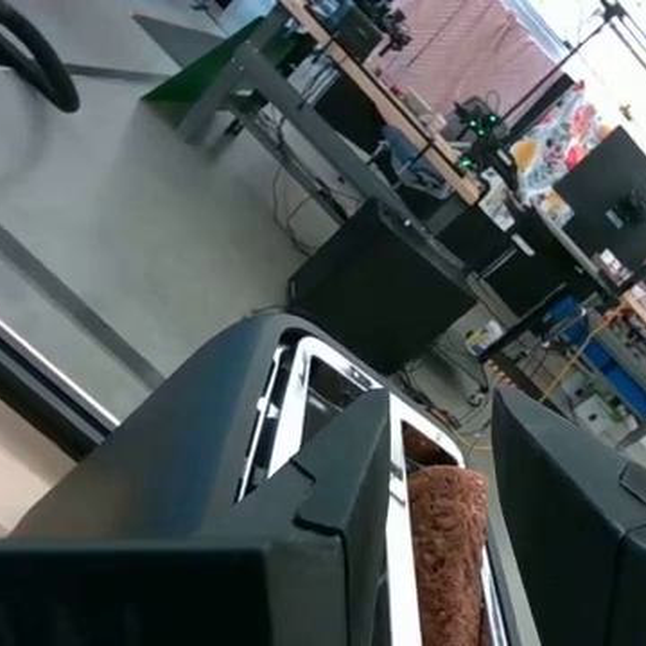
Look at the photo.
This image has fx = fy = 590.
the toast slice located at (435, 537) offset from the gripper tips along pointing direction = 64 mm.
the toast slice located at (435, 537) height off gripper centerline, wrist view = Down 83 mm.
